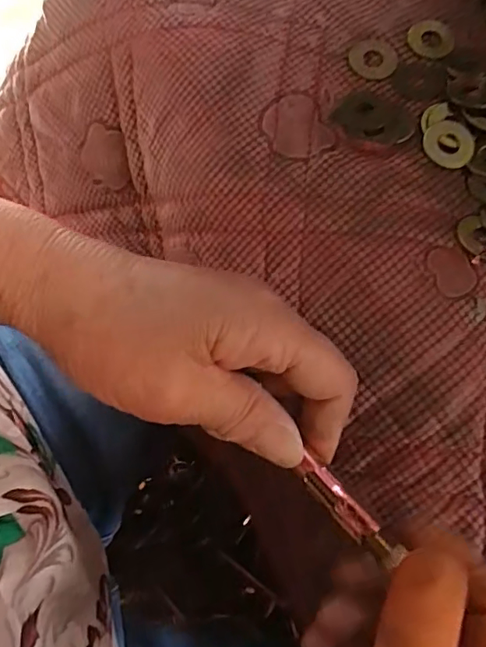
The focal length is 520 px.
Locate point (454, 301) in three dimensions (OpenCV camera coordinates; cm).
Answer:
(9.0, -1.0, 22.5)

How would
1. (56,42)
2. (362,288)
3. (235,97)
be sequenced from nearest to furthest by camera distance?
1. (362,288)
2. (235,97)
3. (56,42)

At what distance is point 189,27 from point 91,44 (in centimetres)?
6.5

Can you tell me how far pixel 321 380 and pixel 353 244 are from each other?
0.254ft

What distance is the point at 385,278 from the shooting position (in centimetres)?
22.7

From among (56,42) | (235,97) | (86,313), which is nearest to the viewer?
(86,313)

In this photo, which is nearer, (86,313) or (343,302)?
(86,313)

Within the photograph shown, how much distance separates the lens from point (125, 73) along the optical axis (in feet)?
0.92

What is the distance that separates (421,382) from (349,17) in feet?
0.65

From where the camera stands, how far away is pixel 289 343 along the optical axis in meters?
0.17

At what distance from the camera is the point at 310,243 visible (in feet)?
0.77

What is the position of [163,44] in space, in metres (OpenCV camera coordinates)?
(-0.041, -0.145, 0.266)

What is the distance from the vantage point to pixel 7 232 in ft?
0.58

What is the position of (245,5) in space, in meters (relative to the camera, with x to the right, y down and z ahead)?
(0.001, -0.167, 0.269)

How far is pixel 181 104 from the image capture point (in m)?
0.26

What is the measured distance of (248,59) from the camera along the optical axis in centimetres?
25.6

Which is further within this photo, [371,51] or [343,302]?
[371,51]

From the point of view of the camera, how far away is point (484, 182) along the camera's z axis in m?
0.25

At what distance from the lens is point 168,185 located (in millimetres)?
270

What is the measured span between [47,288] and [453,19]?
0.26 meters

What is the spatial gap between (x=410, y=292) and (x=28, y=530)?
0.615ft

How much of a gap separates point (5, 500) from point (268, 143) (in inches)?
7.64

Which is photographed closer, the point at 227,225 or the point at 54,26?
the point at 227,225
